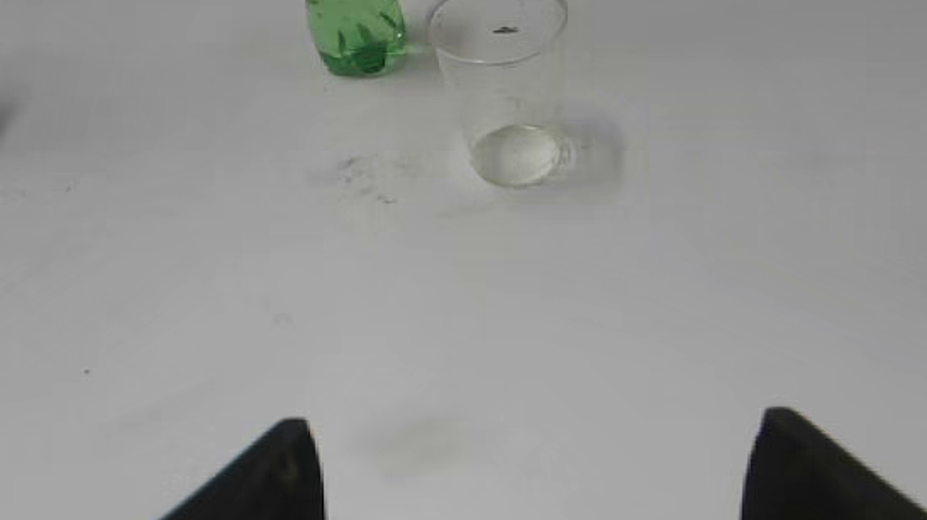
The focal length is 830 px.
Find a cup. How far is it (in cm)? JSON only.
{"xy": [497, 27], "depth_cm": 45.8}
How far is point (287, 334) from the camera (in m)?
0.422
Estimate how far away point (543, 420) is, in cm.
38.3
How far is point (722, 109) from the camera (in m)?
0.502
